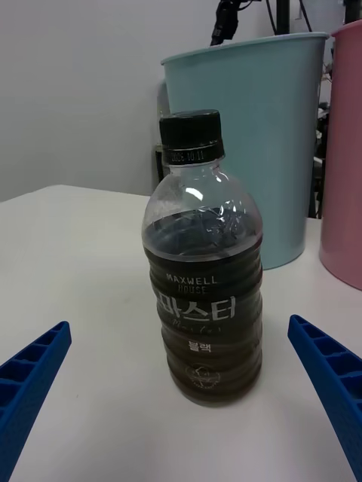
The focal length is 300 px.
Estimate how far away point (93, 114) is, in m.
1.45
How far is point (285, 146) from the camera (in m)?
0.27
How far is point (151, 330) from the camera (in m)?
0.27
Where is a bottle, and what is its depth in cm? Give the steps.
Position in the image: (204, 289)
Endpoints: (145, 255), (260, 255)
Span in the image = 260 - 145 = 115 px
Physical span: about 6.3 cm
Depth = focal length * physical span / span in the image = 300 * 6.3 / 115 = 16.4 cm
